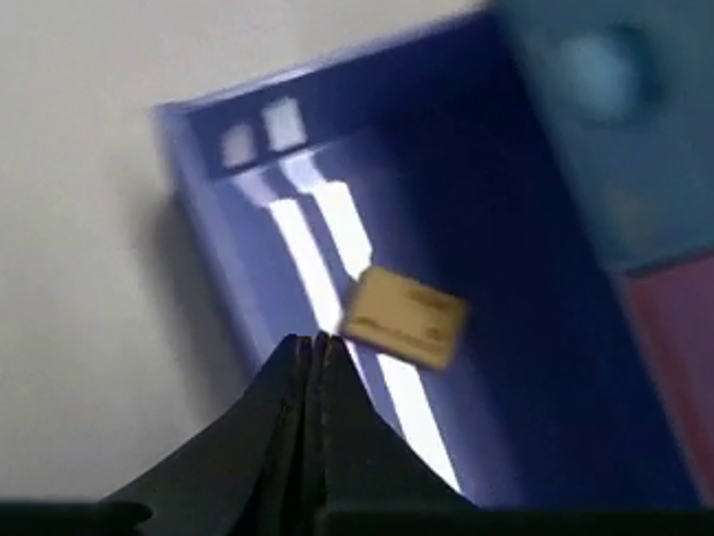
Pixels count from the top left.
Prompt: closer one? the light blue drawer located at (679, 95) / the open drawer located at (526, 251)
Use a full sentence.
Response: In the comparison between the light blue drawer located at (679, 95) and the open drawer located at (526, 251), the closer to the camera is the light blue drawer.

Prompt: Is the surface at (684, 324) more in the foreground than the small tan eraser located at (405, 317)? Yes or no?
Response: yes

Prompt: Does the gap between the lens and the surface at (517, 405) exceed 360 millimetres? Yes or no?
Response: no

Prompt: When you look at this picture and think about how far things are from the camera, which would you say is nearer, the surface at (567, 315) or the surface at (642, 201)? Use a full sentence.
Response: Between the surface at (642, 201) and the surface at (567, 315), the nearer to the camera turns out to be the surface at (642, 201).

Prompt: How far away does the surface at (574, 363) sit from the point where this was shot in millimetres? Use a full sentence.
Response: The surface at (574, 363) sits 273 millimetres from the camera.

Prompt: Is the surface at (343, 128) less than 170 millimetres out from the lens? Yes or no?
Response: no

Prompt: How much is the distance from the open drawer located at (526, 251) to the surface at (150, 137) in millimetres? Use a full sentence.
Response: The segment joining the open drawer located at (526, 251) and the surface at (150, 137) has a length of 123 millimetres.

